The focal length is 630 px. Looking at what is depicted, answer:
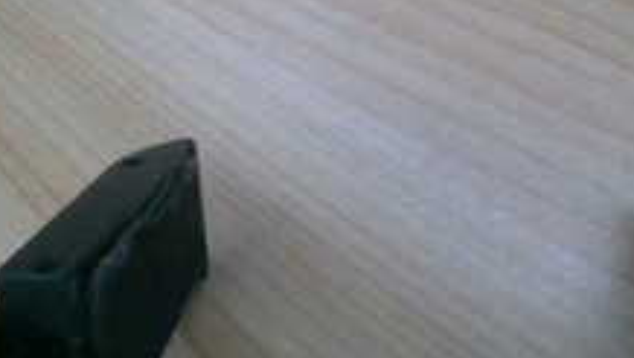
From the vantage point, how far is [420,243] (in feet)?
0.348

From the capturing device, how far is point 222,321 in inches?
4.11

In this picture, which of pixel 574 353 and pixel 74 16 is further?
pixel 74 16

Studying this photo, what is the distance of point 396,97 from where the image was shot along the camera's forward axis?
4.64 inches

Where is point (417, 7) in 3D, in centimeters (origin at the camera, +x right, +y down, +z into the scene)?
(2.1, -3.5, 12.6)

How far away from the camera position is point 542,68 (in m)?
0.118

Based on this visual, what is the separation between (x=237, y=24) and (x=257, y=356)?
6.4 cm

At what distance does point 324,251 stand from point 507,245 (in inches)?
1.21

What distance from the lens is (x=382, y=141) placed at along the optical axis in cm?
11.4

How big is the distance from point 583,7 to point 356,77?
50mm

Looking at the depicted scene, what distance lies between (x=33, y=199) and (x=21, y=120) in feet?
0.055

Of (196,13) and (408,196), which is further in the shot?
(196,13)

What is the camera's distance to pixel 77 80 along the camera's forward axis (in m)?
0.126

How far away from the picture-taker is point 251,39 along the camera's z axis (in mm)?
126

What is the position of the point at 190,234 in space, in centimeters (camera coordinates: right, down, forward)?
(-1.6, 0.7, 8.7)

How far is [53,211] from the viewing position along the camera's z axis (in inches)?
4.54

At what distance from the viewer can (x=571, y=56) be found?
118 millimetres

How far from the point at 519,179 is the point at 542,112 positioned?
0.015m

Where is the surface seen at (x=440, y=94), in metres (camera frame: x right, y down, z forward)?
(0.024, -0.016, 0.117)

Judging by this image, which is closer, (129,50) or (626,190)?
(626,190)
